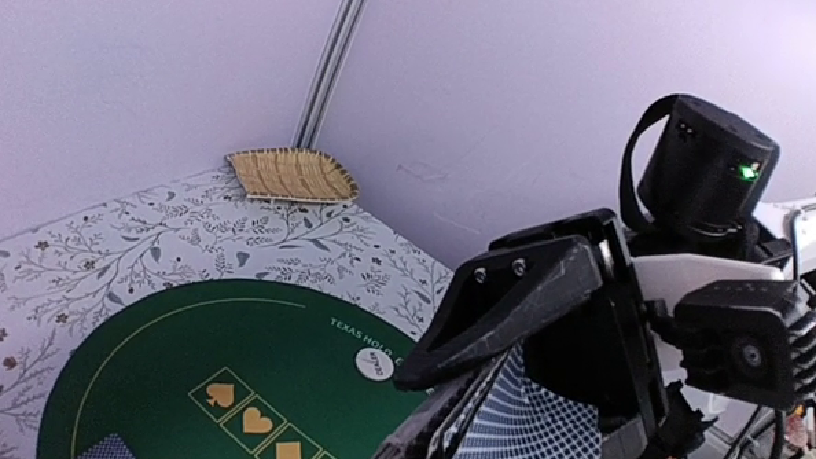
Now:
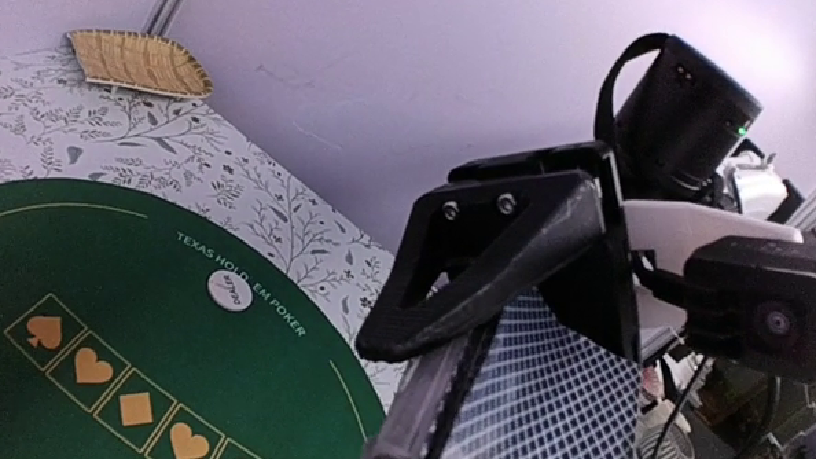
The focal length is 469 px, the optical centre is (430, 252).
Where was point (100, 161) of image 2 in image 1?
[265, 263]
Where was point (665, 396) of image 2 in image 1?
[814, 445]
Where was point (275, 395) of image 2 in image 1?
hidden
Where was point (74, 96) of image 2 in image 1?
[239, 210]
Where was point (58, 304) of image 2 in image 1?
[231, 375]
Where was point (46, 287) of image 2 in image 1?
[222, 362]
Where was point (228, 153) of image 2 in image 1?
[377, 246]
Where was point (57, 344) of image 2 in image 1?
[229, 403]
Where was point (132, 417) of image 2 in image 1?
[285, 458]
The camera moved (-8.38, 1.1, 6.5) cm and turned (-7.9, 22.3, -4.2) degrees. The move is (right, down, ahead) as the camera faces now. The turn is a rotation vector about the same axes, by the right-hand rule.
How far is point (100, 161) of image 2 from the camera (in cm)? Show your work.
In image 1: (265, 263)
Lens distortion: too large to triangulate
Estimated depth ≈ 40.5 cm
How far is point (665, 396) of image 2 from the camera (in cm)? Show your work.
In image 1: (814, 445)
Lens distortion: too large to triangulate
Estimated depth ≈ 97.0 cm
